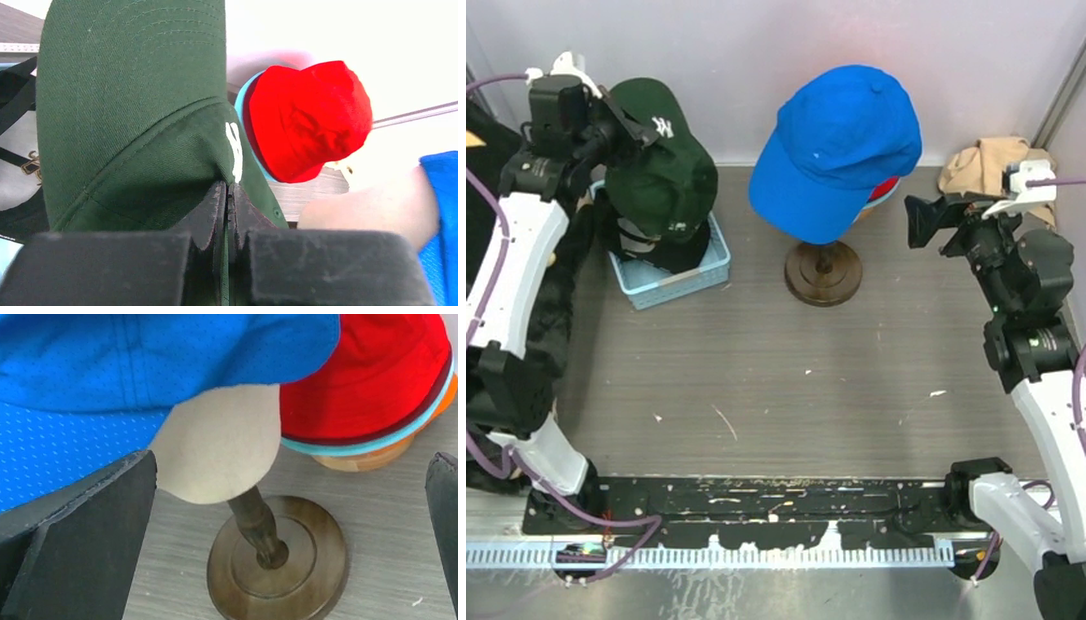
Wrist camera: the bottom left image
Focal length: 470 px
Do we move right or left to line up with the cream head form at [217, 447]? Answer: Left.
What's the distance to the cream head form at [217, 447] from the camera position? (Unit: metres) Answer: 0.286 metres.
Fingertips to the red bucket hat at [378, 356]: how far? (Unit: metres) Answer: 0.302 metres.
